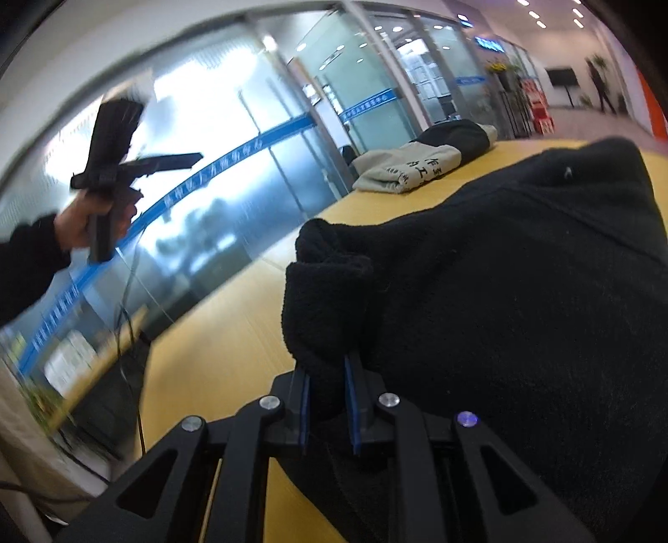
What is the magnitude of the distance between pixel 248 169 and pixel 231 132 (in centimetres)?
28.7

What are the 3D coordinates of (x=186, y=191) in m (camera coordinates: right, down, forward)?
(-0.817, -0.541, 1.282)

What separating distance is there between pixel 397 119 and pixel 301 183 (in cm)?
125.9

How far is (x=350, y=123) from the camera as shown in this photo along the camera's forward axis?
2.336 meters

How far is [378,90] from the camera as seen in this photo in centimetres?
184.0

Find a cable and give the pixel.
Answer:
(118, 327)

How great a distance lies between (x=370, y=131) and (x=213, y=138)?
65.12 inches

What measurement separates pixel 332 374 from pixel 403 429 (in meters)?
0.039

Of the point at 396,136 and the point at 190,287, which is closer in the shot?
the point at 190,287

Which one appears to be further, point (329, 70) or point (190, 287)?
point (329, 70)

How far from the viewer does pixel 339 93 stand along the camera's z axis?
2136mm

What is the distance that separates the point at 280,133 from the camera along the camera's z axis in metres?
1.429

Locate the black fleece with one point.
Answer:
[522,313]

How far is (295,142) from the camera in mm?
1485

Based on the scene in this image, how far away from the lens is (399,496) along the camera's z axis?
41 millimetres

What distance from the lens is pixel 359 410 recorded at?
73 millimetres

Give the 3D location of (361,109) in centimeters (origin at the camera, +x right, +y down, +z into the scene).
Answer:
(37.0, -174.7, 212.2)

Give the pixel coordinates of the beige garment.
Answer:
(413, 167)

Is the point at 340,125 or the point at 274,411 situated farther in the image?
the point at 340,125

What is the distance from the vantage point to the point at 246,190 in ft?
4.718
